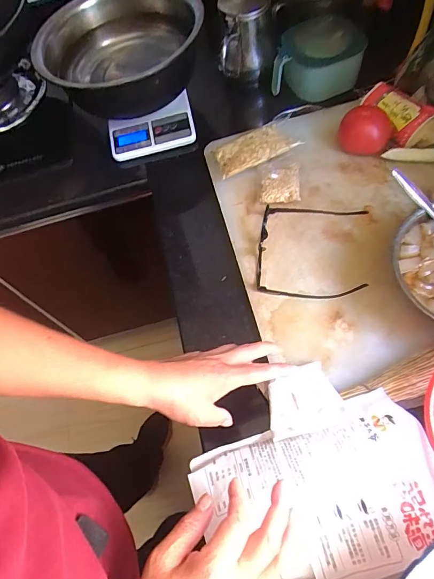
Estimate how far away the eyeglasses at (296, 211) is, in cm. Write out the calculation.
Edge pixels: (256, 284), (368, 284)
True size ≈ 15.7 cm
Size in pixels = 368 − 256 = 112 px
Focal length ≈ 400 px
Distance from the camera = focal length × true size ÷ size in pixels = 400 × 15.7 ÷ 112 = 56.1 cm
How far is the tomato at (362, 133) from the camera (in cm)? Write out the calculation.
Edge pixels: (338, 130), (394, 130)
True size ≈ 8.6 cm
Size in pixels = 394 − 338 = 56 px
Distance from the camera = focal length × true size ÷ size in pixels = 400 × 8.6 ÷ 56 = 61.4 cm
